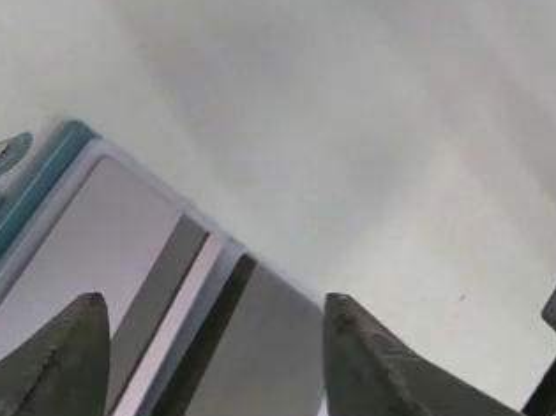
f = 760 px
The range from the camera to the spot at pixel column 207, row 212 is 0.296 m.
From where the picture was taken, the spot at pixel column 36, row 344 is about 0.112 m away.
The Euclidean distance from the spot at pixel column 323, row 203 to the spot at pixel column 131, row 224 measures 0.100 m.
